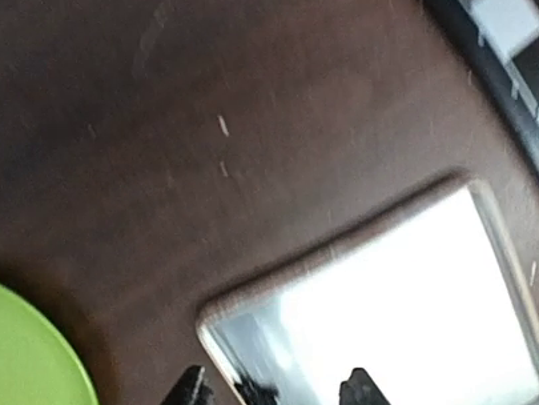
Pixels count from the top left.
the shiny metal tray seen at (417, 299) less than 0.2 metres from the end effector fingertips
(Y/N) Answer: Y
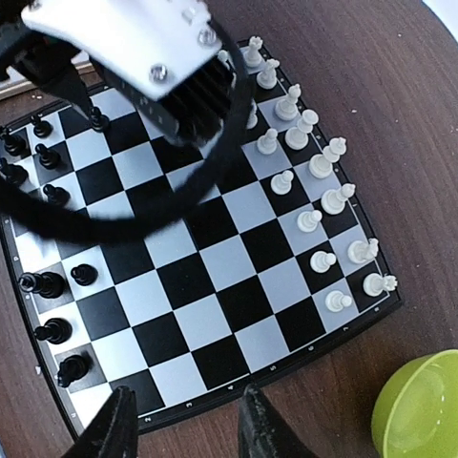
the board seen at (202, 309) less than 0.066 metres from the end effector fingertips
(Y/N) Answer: N
